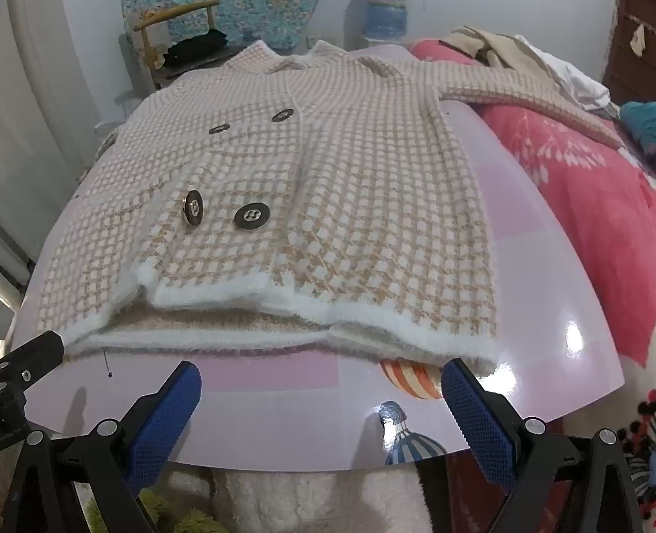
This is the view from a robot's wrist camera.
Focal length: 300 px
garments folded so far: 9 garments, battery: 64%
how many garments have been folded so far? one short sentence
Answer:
9 garments have been folded so far.
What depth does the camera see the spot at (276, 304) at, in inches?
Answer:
Around 6.9 inches
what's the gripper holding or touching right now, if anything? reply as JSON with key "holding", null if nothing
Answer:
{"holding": null}
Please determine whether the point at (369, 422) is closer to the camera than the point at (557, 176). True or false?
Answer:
True
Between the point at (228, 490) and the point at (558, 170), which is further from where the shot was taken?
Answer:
The point at (558, 170)
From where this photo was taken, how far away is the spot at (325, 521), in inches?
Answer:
Around 4.8 inches
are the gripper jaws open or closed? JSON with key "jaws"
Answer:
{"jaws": "open"}
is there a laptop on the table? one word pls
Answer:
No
